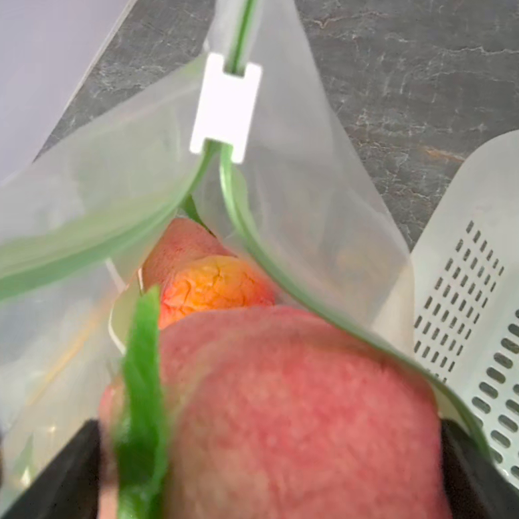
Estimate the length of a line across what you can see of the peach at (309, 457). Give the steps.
Actual span ≈ 4.5 cm
Endpoints: (170, 457), (440, 457)
Span in pixels = 440 − 170 = 270 px
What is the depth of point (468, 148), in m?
0.327
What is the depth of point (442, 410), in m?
0.088
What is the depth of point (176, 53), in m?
0.490
